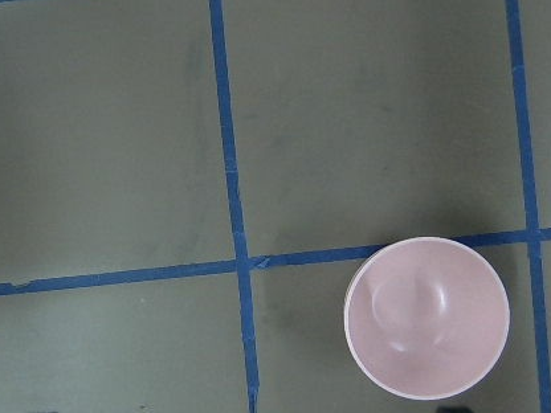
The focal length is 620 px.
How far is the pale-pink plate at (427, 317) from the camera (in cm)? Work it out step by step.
True size ≈ 11.9 cm
Edge pixels: (345, 318), (509, 318)
Size in the image = 509 − 345 = 164 px
Depth = focal length × true size ÷ size in the image = 620 × 11.9 ÷ 164 = 45.0 cm
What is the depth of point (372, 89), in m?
0.492
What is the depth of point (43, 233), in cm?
49.9
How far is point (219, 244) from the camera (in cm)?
49.7
